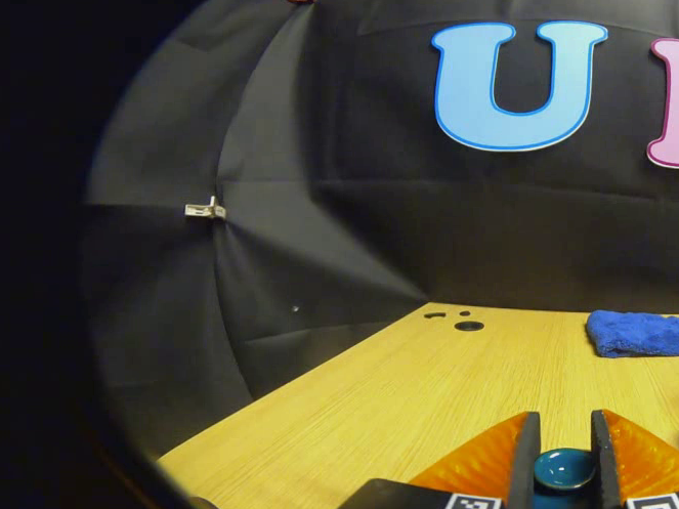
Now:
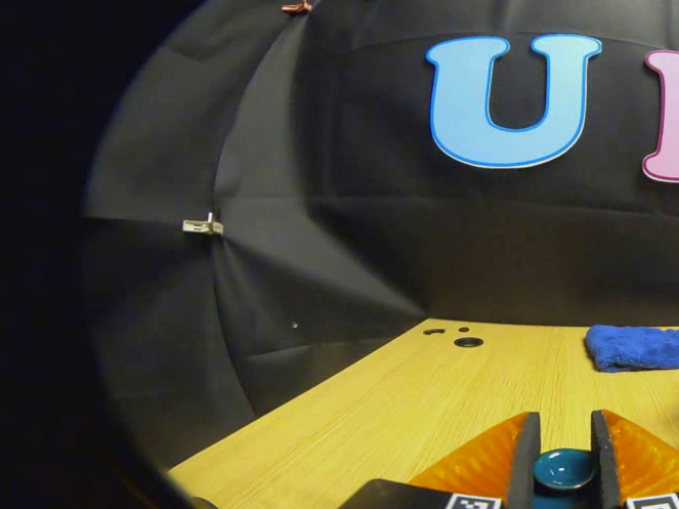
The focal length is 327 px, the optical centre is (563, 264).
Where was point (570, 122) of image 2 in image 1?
[575, 107]
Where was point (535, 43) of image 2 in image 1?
[541, 29]
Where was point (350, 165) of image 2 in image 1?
[354, 149]
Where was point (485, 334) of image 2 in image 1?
[486, 318]
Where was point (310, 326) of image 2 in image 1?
[311, 309]
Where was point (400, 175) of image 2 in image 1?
[404, 159]
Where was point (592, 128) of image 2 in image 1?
[597, 113]
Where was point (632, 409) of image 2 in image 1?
[633, 394]
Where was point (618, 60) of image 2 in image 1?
[623, 48]
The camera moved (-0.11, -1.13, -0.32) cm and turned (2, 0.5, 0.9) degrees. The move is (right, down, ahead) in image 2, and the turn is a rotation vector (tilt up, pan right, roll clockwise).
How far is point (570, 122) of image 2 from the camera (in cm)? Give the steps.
Same point in image 1: (575, 107)
Lens distortion: too large to triangulate
Depth ≈ 55.2 cm
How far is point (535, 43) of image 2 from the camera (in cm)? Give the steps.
Same point in image 1: (541, 29)
Lens distortion: too large to triangulate
Depth ≈ 50.3 cm
